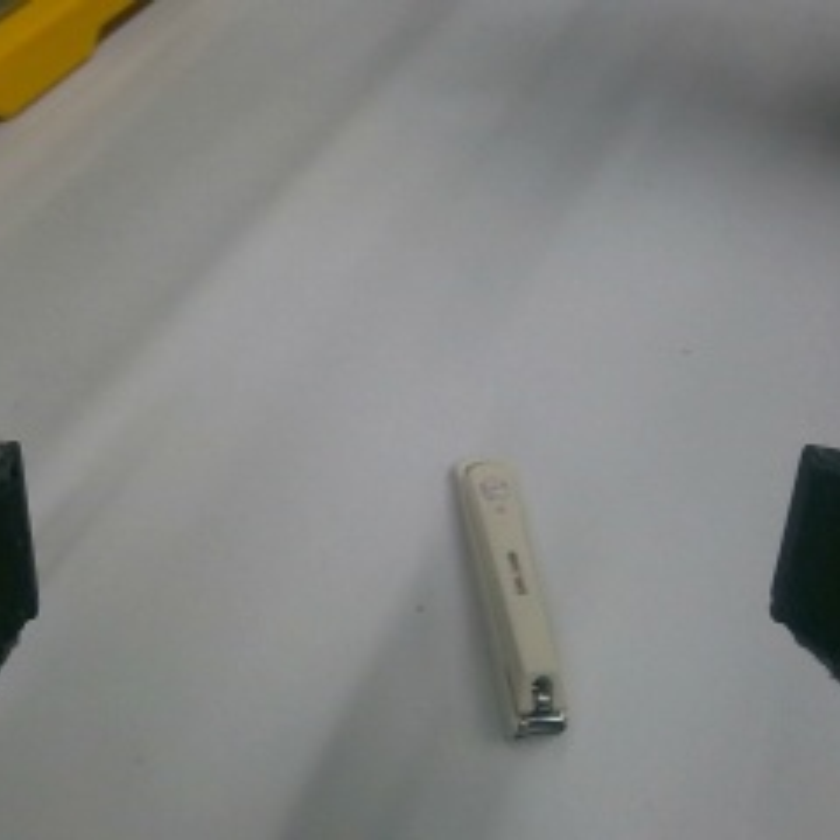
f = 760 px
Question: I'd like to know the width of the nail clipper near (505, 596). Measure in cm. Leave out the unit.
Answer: 1.3

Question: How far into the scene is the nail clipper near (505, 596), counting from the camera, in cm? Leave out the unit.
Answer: 17.8

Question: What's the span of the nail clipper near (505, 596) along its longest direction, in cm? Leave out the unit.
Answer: 7.0

